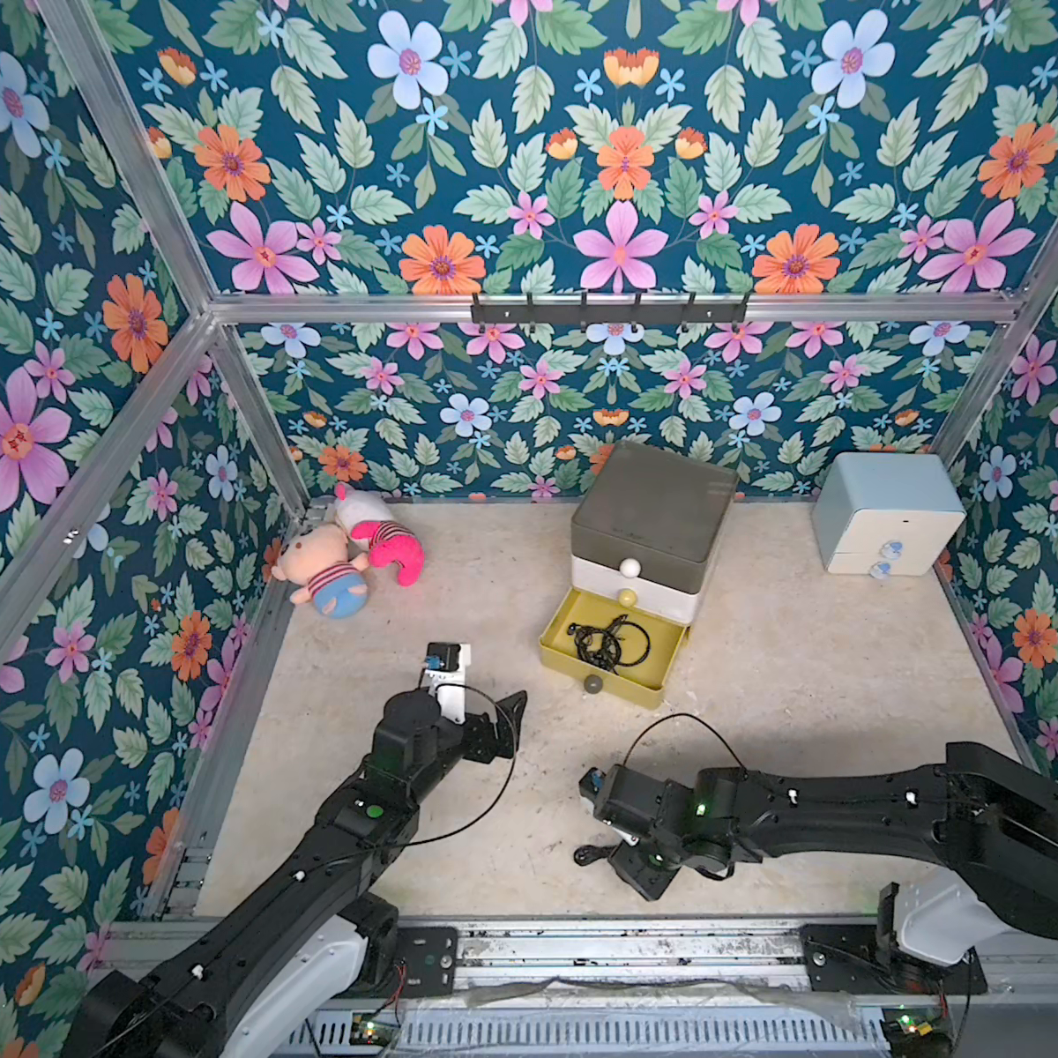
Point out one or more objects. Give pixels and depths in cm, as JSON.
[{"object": "blue pig plush toy", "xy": [316, 555], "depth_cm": 105.3}, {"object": "pink white plush toy", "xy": [370, 522], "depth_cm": 106.7}, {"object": "black hook rail", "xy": [532, 314], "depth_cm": 93.6}]
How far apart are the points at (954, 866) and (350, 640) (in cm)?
86.8
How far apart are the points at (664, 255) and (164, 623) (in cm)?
86.3
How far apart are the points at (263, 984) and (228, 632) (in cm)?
68.7
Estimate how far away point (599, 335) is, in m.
1.009
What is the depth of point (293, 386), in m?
1.075
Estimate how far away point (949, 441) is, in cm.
112.9
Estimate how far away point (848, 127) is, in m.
0.784
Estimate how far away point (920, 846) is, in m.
0.464
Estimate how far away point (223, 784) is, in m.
0.911
